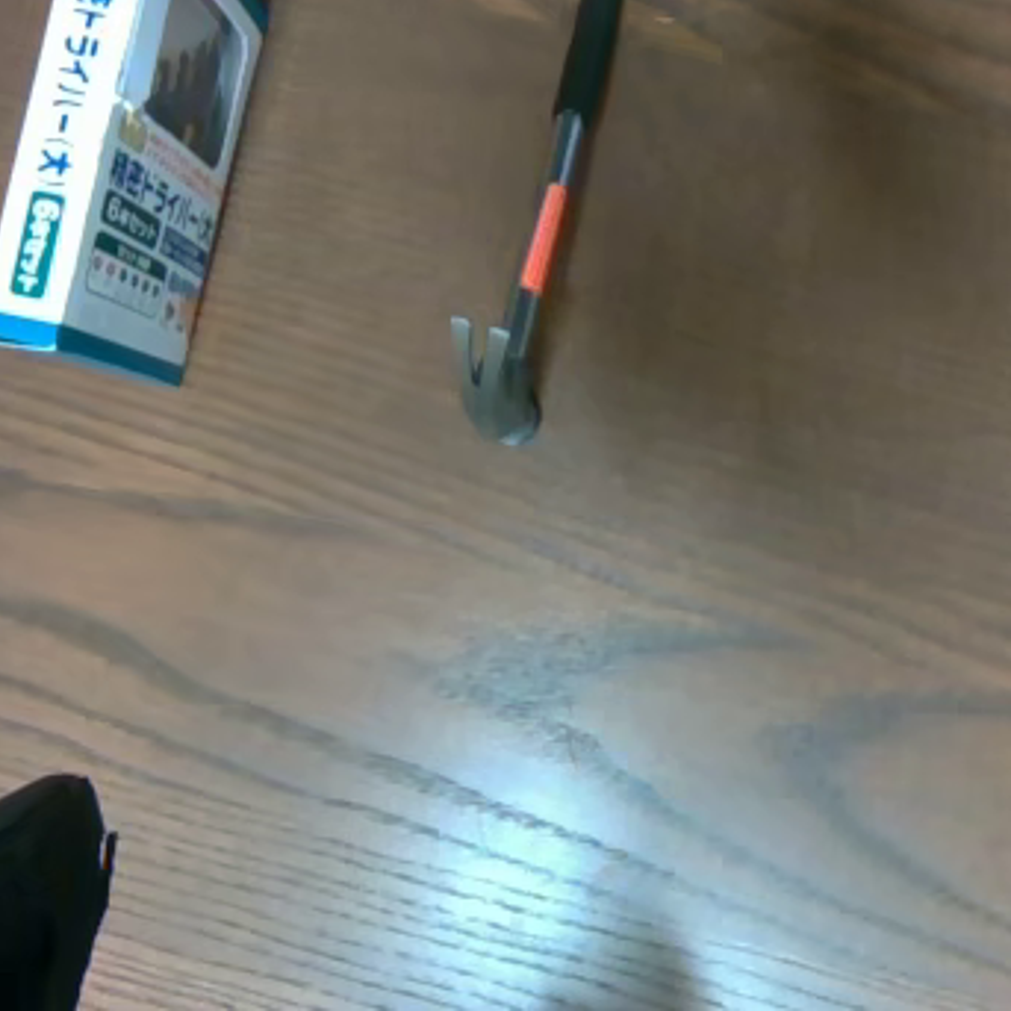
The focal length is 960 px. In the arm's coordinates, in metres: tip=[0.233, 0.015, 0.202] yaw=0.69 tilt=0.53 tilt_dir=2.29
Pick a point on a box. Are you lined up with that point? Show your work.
Box: pixel (160, 19)
Spot straight below the gripper: (642, 638)
Error right in the image ≈ -0.133 m
Error up in the image ≈ 0.172 m
Image right, in the arm's axes = (cos(yaw), sin(yaw)) = (cos(0.69), sin(0.69)) = (0.771, 0.637)
Image up, in the arm's axes = (-sin(yaw), cos(yaw)) = (-0.637, 0.771)
Move = error right * image right + error up * image up = -0.133 * (0.771, 0.637) + 0.172 * (-0.637, 0.771) = (-0.212, 0.048) m
New position = tip + move = (0.233, 0.015) + (-0.212, 0.048) = (0.021, 0.063) m
Length of the move = sqrt((-0.212)^2 + 0.048^2) = 0.217 m
Lined up (within 0.02 m)? 0.217 >= 0.02, so no
